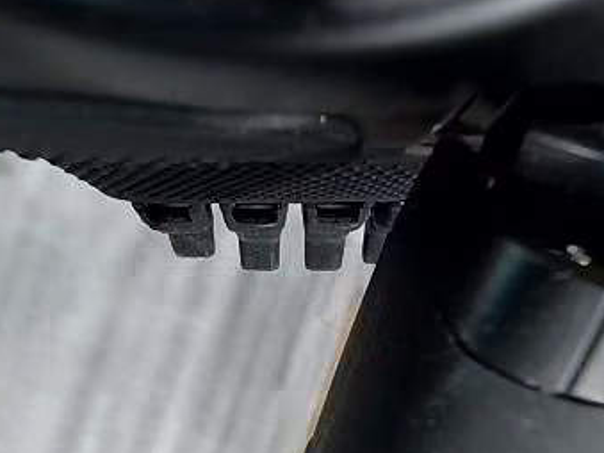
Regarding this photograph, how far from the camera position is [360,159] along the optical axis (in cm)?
6.8

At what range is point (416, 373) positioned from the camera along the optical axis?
6.3cm

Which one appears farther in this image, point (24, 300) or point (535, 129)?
point (24, 300)

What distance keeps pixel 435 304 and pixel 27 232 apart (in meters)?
0.65

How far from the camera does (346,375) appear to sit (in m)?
0.07

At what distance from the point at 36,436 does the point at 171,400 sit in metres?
0.19

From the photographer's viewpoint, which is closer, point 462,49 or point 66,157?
point 462,49

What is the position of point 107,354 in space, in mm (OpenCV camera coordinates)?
(-258, 170, 706)

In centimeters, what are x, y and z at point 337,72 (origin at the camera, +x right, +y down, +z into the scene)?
(0.3, -1.4, 5.3)

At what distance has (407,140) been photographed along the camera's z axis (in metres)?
0.06

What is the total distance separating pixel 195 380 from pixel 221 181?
76.5 cm

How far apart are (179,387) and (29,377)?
22.0 cm

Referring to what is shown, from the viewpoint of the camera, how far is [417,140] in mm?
62

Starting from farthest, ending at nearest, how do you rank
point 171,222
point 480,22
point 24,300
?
point 24,300 > point 171,222 > point 480,22

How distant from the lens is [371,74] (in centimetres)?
5.3

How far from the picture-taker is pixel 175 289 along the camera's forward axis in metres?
0.77

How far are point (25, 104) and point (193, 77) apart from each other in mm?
19

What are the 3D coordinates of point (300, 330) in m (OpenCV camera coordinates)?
(-0.002, 0.190, 0.963)

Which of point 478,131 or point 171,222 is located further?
point 171,222

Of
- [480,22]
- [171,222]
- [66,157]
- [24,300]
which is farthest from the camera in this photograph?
[24,300]

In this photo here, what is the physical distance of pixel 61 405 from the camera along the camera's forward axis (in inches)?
26.33

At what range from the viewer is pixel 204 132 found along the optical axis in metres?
0.06

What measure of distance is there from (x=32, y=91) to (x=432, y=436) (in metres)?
0.06
